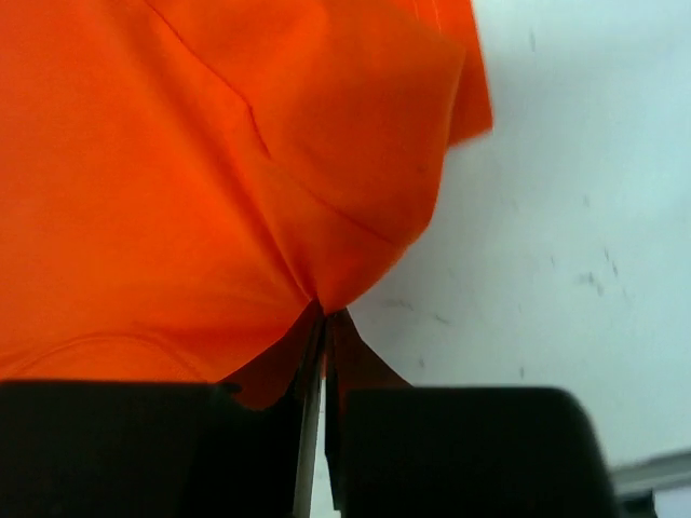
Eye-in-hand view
From the camera, how far is the t-shirt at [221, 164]? -> 0.157 m
Tell me the sideways offset of the t-shirt relative to the end effector. -> left 0.040 m
